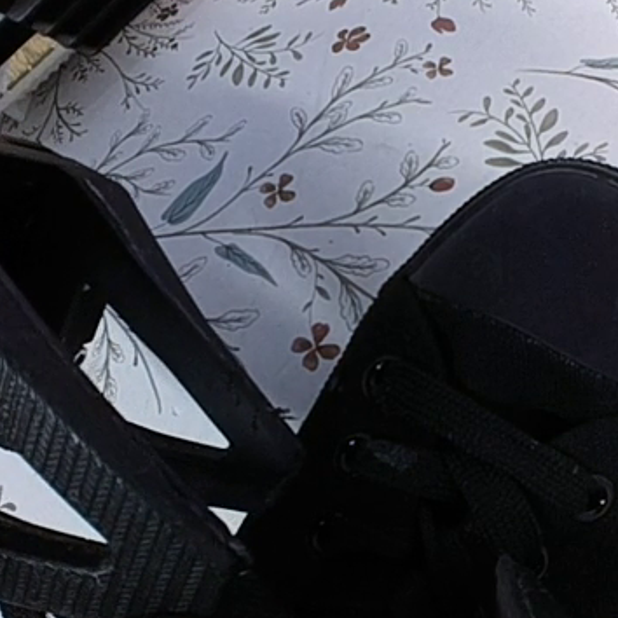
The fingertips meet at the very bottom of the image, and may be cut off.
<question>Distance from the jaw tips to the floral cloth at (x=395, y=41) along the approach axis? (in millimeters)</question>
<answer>185 mm</answer>
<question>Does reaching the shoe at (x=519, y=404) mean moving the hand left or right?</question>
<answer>Right</answer>
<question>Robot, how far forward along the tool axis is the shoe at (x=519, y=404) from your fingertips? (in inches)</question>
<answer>1.0 in</answer>
